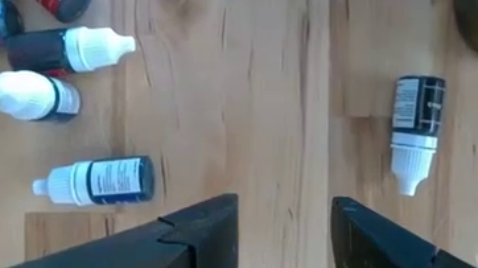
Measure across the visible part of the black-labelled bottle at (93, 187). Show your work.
Real size ~ 1.7 cm
Edges: (91, 162), (95, 204)
Size in pixels = sqrt((95 - 91)**2 + (204 - 162)**2) = 42 px
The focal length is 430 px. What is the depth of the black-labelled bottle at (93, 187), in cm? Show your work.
Depth = focal length * real size / size in pixels = 430 * 1.7 / 42 = 17.4 cm
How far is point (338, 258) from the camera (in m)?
0.098
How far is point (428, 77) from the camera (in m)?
0.170
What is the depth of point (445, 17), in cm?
18.6
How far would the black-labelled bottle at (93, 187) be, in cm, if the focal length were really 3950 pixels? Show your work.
Depth = focal length * real size / size in pixels = 3950 * 1.7 / 42 = 159.9 cm
